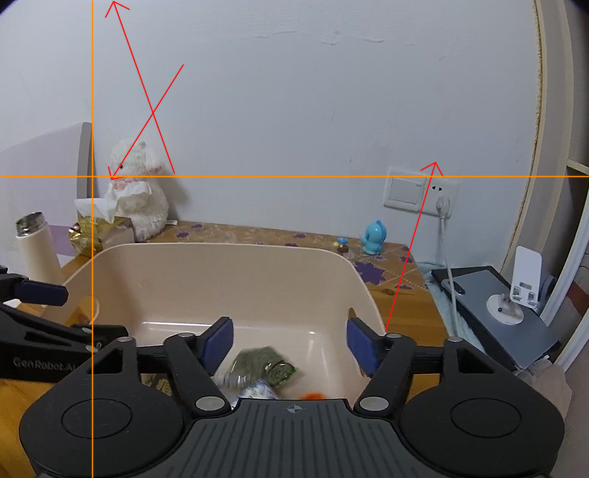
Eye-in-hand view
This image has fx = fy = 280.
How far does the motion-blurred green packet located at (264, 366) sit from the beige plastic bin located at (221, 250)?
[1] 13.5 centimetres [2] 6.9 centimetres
1
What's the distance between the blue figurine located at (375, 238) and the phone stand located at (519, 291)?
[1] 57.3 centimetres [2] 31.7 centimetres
2
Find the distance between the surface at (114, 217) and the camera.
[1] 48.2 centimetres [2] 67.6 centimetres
1
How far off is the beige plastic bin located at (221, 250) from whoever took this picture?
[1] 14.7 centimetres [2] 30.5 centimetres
2
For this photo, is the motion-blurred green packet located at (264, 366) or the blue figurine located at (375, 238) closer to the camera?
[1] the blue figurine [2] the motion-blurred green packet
2
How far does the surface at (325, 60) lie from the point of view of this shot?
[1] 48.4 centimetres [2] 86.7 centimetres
1
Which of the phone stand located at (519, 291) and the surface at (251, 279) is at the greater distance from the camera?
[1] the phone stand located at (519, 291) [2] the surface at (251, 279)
1
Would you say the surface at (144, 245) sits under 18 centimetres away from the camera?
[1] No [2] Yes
1
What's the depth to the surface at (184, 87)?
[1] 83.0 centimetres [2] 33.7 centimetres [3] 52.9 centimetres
3
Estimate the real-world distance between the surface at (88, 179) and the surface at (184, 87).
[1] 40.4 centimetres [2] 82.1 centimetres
1
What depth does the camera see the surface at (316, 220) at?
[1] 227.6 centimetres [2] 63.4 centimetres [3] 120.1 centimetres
2
